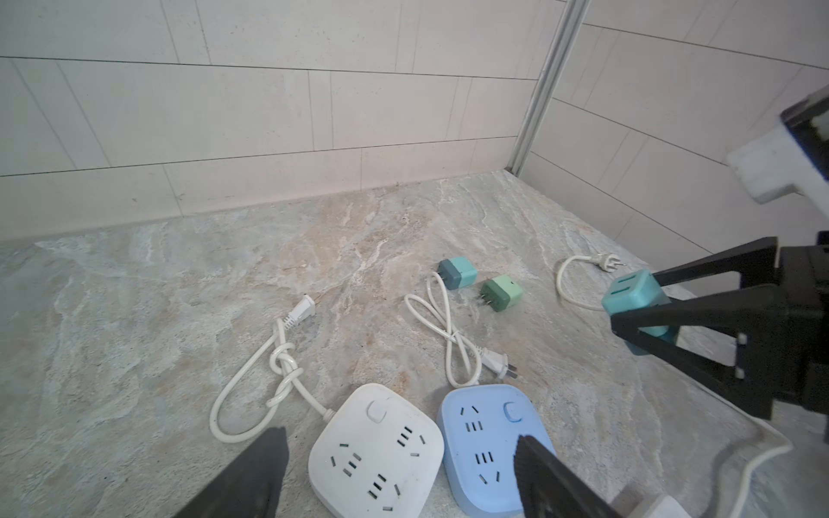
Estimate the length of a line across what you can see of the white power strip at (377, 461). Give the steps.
True size ≈ 9.8 cm
Edge pixels: (325, 427), (427, 495)
Apparent size = √((427 - 325)² + (495 - 427)²) = 123 px
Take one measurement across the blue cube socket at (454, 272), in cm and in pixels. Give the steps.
True size ≈ 5.2 cm
Edge pixels: (440, 276), (474, 267)
Apparent size = √((474 - 440)² + (276 - 267)²) = 35 px
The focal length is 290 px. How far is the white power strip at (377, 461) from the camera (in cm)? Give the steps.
Distance = focal length · true size / apparent size = 290 · 9.8 / 123 = 23.1 cm
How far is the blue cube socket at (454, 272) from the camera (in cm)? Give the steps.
Distance = focal length · true size / apparent size = 290 · 5.2 / 35 = 43.1 cm
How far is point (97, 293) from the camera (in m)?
0.352
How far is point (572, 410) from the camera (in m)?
0.326
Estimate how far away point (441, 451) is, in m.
0.250
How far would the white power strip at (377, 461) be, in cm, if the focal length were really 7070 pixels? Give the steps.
Distance = focal length · true size / apparent size = 7070 · 9.8 / 123 = 563.3 cm
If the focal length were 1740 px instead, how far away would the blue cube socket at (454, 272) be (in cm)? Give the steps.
Distance = focal length · true size / apparent size = 1740 · 5.2 / 35 = 258.5 cm
